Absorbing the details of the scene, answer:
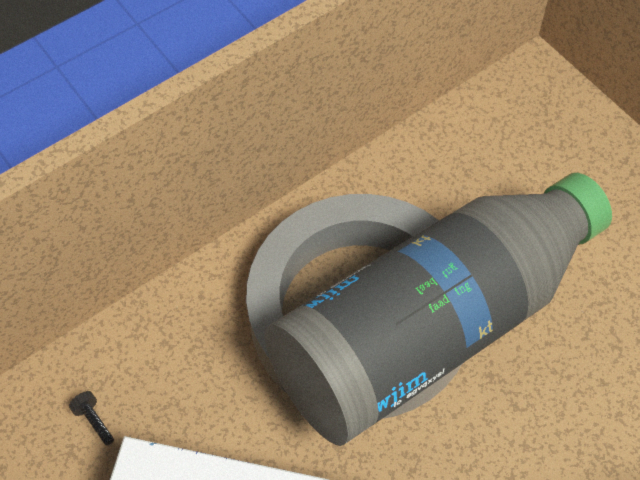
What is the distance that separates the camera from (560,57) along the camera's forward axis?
0.572 m

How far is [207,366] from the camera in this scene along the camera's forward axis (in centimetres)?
48.3

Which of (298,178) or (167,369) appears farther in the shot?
(298,178)

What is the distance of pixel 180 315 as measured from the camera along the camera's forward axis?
1.629 feet

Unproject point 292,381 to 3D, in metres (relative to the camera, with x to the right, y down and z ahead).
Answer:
(-0.011, 0.058, 0.424)

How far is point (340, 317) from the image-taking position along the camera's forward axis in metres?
0.399

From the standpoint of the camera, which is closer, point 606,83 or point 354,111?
point 354,111

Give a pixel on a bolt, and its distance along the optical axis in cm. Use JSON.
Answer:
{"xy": [86, 408], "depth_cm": 46.5}

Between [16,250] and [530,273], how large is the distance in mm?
209

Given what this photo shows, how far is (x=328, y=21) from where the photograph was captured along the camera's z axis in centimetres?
44.2

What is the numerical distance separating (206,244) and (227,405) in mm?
85

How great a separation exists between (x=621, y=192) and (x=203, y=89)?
230mm

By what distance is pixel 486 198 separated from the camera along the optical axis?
0.443 metres

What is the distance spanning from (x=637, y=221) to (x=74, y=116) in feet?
0.981

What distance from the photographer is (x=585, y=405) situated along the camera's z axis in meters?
0.472

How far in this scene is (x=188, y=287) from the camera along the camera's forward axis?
0.504m

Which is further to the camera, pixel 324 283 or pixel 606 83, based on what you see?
pixel 606 83

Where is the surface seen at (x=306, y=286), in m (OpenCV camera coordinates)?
(-0.007, 0.023, 0.503)
